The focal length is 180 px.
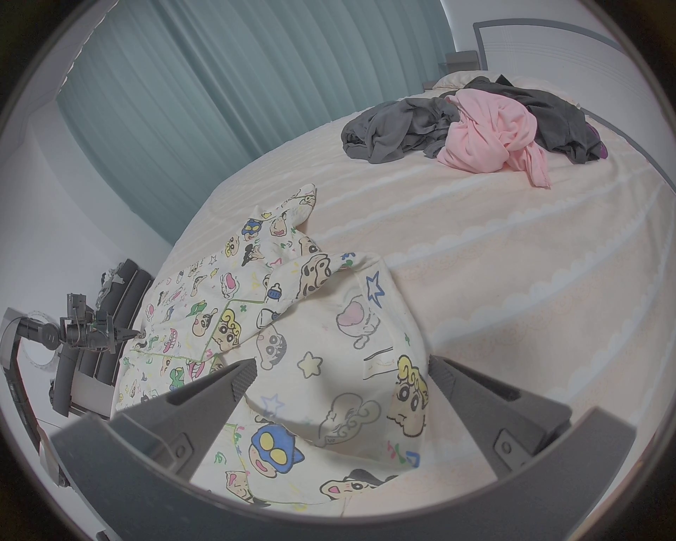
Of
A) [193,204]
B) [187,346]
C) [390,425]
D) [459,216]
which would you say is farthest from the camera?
[193,204]

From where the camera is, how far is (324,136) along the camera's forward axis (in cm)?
62.2

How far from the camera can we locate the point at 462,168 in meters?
0.20

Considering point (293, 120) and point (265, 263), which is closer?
point (265, 263)

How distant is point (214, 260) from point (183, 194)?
1.76 m

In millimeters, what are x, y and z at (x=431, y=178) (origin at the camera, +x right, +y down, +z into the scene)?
(131, -128, 220)

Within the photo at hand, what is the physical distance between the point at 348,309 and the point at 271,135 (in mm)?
1512

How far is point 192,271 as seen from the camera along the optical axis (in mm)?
351

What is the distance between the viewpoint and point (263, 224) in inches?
12.59

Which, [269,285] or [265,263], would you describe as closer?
[269,285]

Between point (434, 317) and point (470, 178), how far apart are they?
19.8 cm

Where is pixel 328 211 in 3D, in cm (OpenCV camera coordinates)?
(-1.4, -9.0, 26.9)

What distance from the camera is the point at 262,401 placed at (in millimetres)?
134

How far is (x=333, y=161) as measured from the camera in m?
0.39

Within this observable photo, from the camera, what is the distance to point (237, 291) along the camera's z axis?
0.784 feet

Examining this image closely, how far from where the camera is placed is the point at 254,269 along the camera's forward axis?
0.24 meters

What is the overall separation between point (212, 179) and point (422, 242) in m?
1.84

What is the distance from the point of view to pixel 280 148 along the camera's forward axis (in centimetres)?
87.7

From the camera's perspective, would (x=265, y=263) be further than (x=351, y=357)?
Yes

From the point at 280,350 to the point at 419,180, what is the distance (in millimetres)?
273

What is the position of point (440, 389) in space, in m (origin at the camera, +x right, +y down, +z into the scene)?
(0.056, 0.064, 0.080)

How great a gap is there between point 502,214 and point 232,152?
66.74 inches

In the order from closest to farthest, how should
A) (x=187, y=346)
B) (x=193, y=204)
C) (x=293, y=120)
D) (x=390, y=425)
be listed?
(x=390, y=425)
(x=187, y=346)
(x=293, y=120)
(x=193, y=204)
